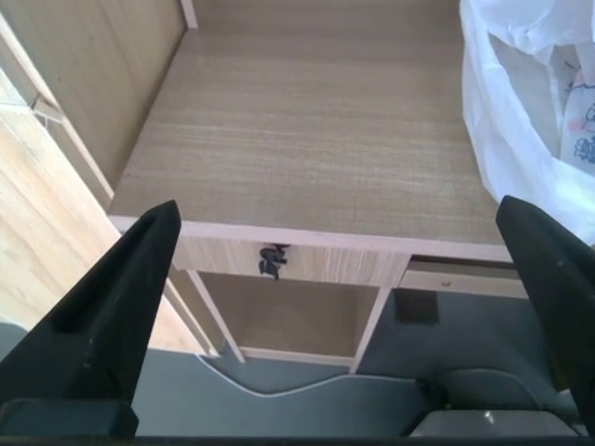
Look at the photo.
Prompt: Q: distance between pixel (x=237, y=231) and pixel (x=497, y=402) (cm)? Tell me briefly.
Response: Roughly 89.3 cm.

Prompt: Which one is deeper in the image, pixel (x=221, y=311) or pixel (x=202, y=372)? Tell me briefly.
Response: My answer is pixel (x=202, y=372).

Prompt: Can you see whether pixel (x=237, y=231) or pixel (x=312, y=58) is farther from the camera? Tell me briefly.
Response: Pixel (x=312, y=58) is the more distant one.

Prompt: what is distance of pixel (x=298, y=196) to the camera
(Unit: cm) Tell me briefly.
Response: Around 43.0 cm.

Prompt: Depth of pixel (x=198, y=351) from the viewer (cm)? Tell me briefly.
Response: Roughly 94.2 cm.

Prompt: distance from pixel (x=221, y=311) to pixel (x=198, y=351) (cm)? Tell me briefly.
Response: It's about 25.1 cm.

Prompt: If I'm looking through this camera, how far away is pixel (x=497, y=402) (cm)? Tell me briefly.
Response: The camera is 98.5 cm from pixel (x=497, y=402).

